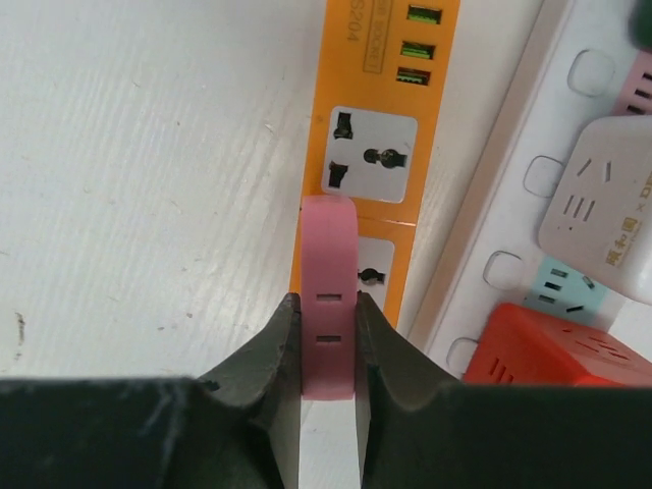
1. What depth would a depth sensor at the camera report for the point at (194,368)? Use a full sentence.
In this image, the depth of the point at (194,368) is roughly 228 millimeters.
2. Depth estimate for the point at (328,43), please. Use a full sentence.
The photo places the point at (328,43) at a depth of 153 millimeters.
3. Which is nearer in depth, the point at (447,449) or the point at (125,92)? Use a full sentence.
Of the point at (125,92) and the point at (447,449), the one nearer the lens is the point at (447,449).
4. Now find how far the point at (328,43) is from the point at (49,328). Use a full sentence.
In the real scene, the point at (49,328) and the point at (328,43) are separated by 192 millimeters, point to point.
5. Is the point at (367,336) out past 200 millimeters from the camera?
no
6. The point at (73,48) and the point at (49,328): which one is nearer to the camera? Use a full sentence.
Depth-wise, of the point at (73,48) and the point at (49,328), the nearer is the point at (73,48).
